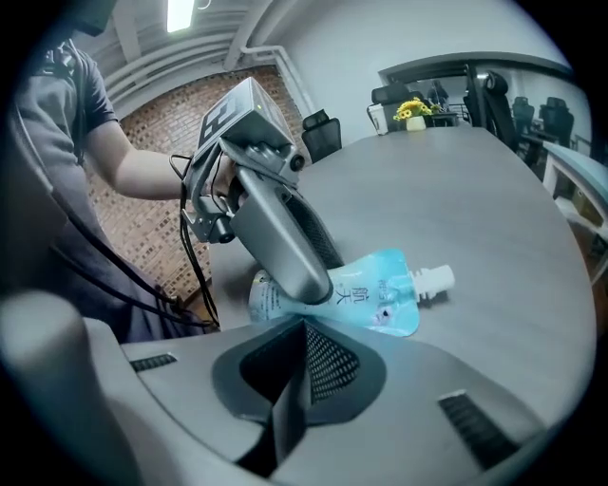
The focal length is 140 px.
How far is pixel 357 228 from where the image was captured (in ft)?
0.560

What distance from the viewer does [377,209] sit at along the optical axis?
181mm

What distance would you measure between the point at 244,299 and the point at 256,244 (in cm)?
9.9

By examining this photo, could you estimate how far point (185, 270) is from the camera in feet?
4.729

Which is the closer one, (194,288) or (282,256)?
(282,256)

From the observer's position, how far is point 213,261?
292 millimetres

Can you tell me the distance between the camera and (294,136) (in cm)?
185.7

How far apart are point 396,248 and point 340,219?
0.308 ft

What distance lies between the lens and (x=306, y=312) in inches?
4.13

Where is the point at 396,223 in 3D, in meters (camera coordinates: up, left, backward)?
(0.021, -0.108, -0.147)

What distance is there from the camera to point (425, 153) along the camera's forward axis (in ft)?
0.858

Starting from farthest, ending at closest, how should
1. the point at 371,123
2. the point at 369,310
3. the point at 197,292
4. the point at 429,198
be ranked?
the point at 197,292 → the point at 371,123 → the point at 429,198 → the point at 369,310

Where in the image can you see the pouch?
[380, 289]

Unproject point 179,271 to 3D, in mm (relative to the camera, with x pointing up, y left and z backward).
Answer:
(-370, 1498, -1393)

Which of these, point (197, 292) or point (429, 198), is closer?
point (429, 198)

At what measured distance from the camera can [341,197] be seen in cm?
25.3

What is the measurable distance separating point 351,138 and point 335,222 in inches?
80.03

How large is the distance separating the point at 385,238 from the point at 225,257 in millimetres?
286
